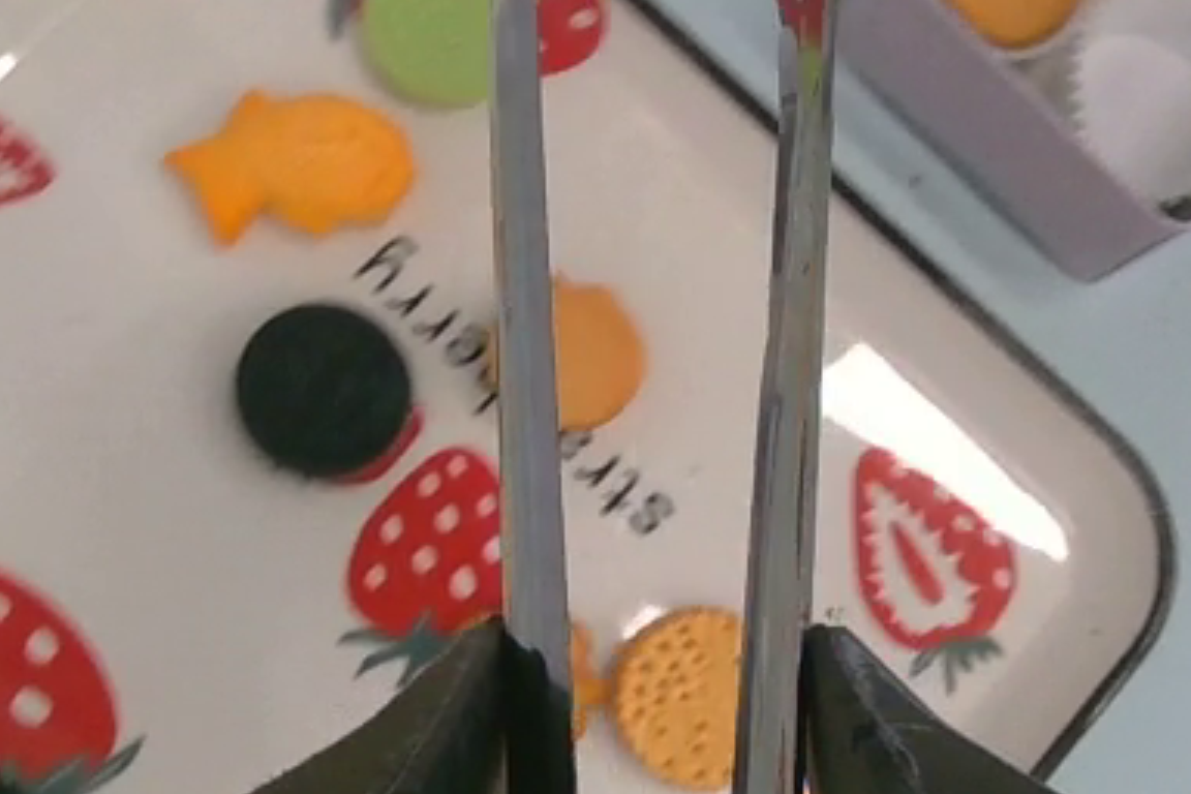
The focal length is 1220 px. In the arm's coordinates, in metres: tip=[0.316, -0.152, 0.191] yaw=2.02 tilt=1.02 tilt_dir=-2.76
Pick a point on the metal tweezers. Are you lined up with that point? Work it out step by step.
Metal tweezers: at (541, 708)
Going straight down, the gripper lands at: (590, 671)
Offset right in the picture ~ -0.015 m
Offset up in the picture ~ -0.005 m
Picture right, in the arm's axes = (cos(yaw), sin(yaw)) = (cos(2.02), sin(2.02)) = (-0.434, 0.901)
Picture up, in the arm's axes = (-sin(yaw), cos(yaw)) = (-0.901, -0.434)
Move = offset right * picture right + offset up * picture up = -0.015 * (-0.434, 0.901) + (-0.005) * (-0.901, -0.434) = (0.011, -0.011) m
New position = tip + move = (0.316, -0.152) + (0.011, -0.011) = (0.327, -0.163) m
Length of the move = sqrt(0.011**2 + (-0.011)**2) = 0.016 m
Lined up (within 0.02 m)? 0.016 < 0.02, so yes
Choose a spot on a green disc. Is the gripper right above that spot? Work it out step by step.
Green disc: at (423, 17)
Going straight down, the gripper lands at: (590, 671)
Offset right in the picture ~ -0.047 m
Offset up in the picture ~ 0.178 m
Picture right, in the arm's axes = (cos(yaw), sin(yaw)) = (cos(2.02), sin(2.02)) = (-0.434, 0.901)
Picture up, in the arm's axes = (-sin(yaw), cos(yaw)) = (-0.901, -0.434)
Move = offset right * picture right + offset up * picture up = -0.047 * (-0.434, 0.901) + 0.178 * (-0.901, -0.434) = (-0.140, -0.120) m
New position = tip + move = (0.316, -0.152) + (-0.140, -0.120) = (0.176, -0.272) m
Length of the move = sqrt((-0.140)**2 + (-0.120)**2) = 0.184 m
Lined up (within 0.02 m)? 0.184 >= 0.02, so no
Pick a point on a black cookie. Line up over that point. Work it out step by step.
Black cookie: at (321, 383)
Going straight down, the gripper lands at: (590, 671)
Offset right in the picture ~ -0.071 m
Offset up in the picture ~ 0.074 m
Picture right, in the arm's axes = (cos(yaw), sin(yaw)) = (cos(2.02), sin(2.02)) = (-0.434, 0.901)
Picture up, in the arm's axes = (-sin(yaw), cos(yaw)) = (-0.901, -0.434)
Move = offset right * picture right + offset up * picture up = -0.071 * (-0.434, 0.901) + 0.074 * (-0.901, -0.434) = (-0.036, -0.096) m
New position = tip + move = (0.316, -0.152) + (-0.036, -0.096) = (0.280, -0.248) m
Length of the move = sqrt((-0.036)**2 + (-0.096)**2) = 0.103 m
Lined up before moving (within 0.02 m)? 0.103 >= 0.02, so no
